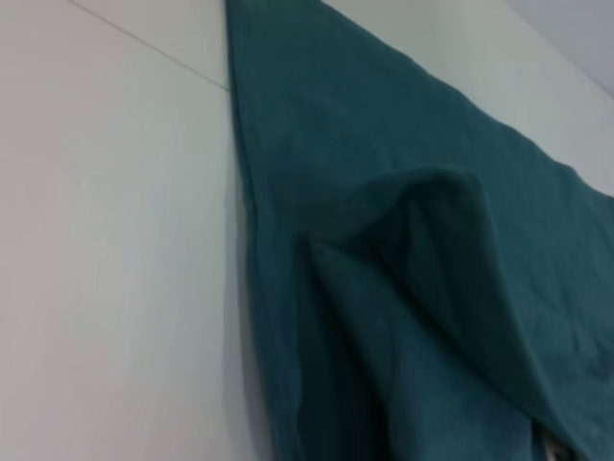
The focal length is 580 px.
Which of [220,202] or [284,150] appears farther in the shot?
[284,150]

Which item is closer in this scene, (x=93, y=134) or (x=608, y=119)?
(x=93, y=134)

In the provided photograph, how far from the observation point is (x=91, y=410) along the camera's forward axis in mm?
176

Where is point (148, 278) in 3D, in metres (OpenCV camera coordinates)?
(-0.056, 0.016, 0.215)

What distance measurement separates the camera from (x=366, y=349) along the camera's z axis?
255mm

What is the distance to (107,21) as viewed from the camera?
0.28 metres

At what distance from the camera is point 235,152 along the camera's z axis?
288 millimetres

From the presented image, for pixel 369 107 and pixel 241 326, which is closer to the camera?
pixel 241 326

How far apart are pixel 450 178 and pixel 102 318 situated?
0.549ft

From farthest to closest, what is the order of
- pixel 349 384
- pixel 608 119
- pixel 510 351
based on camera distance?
pixel 608 119
pixel 510 351
pixel 349 384

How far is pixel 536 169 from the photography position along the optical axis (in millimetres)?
561

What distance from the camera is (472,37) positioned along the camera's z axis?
67.8cm

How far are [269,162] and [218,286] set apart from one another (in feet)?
0.29

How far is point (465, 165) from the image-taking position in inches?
18.07

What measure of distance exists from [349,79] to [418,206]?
15.9 centimetres

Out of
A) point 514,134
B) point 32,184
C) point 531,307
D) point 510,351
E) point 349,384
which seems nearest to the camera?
point 32,184

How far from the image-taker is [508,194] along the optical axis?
48.3 centimetres

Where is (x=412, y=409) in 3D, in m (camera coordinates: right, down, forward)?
(0.048, 0.076, 0.253)

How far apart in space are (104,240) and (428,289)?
15.9 cm

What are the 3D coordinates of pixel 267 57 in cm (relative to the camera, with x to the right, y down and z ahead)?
(-2.0, -10.7, 35.5)

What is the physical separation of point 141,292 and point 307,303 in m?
0.08

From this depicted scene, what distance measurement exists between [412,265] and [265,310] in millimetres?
90

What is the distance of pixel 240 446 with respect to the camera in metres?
0.20
